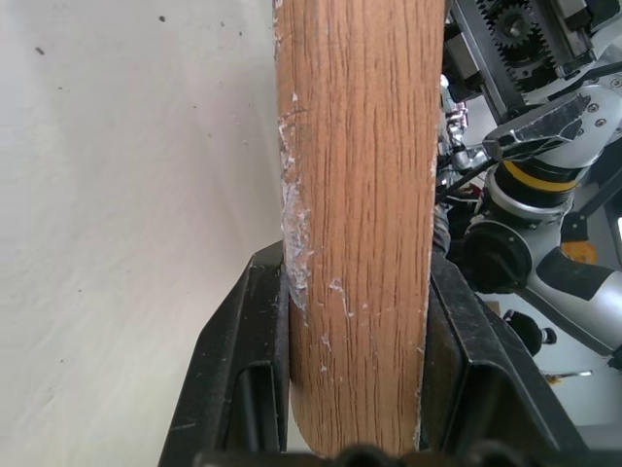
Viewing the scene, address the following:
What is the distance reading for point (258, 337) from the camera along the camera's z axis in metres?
0.062

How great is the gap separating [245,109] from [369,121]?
0.194 meters

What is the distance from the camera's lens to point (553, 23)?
0.423 ft

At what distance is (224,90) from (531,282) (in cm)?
28.1

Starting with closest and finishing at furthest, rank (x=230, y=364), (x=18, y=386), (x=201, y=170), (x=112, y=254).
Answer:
(x=230, y=364) → (x=18, y=386) → (x=112, y=254) → (x=201, y=170)

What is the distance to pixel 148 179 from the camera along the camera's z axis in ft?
0.553

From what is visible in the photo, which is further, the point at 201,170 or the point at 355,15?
the point at 201,170

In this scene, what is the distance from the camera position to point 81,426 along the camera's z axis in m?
0.129

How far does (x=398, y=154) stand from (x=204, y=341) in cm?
4.5

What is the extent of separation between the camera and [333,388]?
0.073 meters

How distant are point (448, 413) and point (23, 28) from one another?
0.169m

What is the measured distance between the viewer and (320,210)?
6.5 centimetres

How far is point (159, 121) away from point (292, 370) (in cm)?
14.5

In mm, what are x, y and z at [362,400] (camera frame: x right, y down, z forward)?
(10, 32, 73)

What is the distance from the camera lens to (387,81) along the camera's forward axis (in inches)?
2.41

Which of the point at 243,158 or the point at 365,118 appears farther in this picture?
the point at 243,158

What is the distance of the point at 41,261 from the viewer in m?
0.125

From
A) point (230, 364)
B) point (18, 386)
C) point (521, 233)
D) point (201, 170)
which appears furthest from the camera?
point (521, 233)

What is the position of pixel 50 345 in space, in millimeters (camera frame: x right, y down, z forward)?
(-86, 37, 124)

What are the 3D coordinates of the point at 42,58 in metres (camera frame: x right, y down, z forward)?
(-0.094, -0.062, 0.132)

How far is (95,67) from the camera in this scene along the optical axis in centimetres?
15.0

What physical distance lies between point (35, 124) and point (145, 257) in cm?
6.3

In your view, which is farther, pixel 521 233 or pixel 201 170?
pixel 521 233
